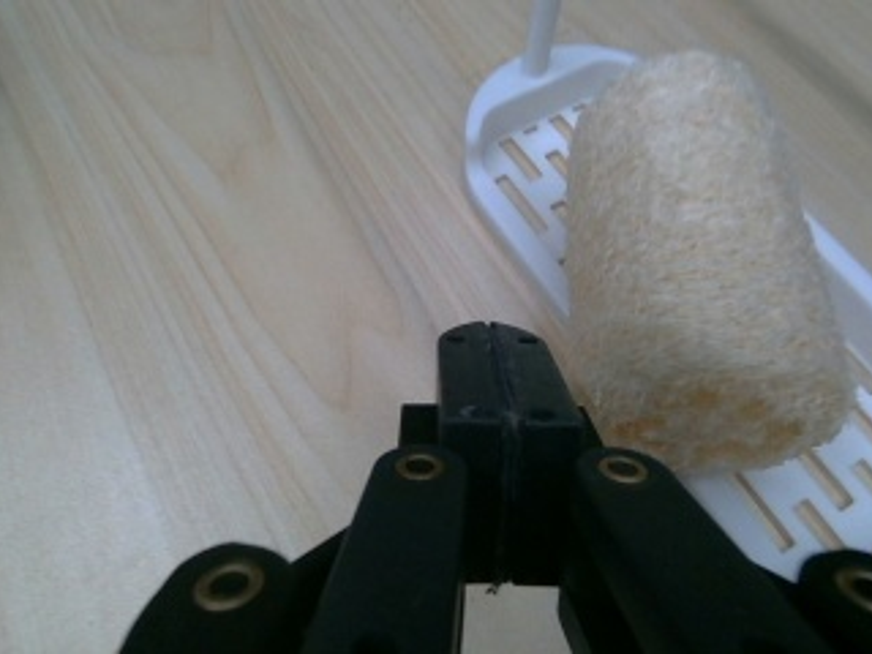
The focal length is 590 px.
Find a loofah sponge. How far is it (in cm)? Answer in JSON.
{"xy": [707, 336], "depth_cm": 9.9}
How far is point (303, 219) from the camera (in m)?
0.169
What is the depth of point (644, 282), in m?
0.106
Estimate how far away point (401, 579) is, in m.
0.054
